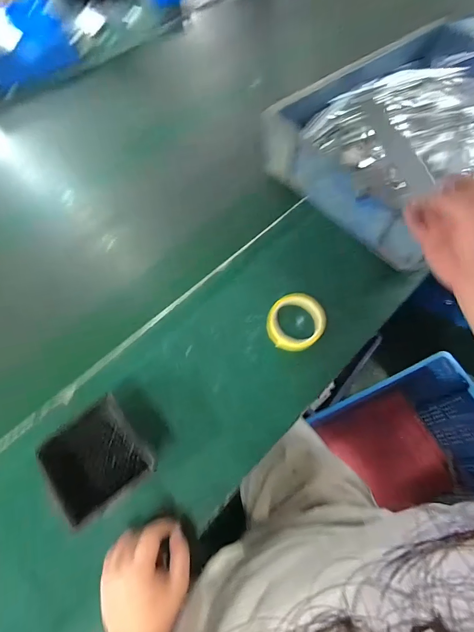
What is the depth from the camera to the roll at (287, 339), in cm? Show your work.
Edge pixels: (266, 322), (326, 322)
Real size parallel to the image plane ≈ 10.4 cm
Size in pixels = 326 − 266 = 60 px
Focal length ≈ 320 px
Depth = focal length × real size ÷ size in pixels = 320 × 10.4 ÷ 60 = 55.5 cm
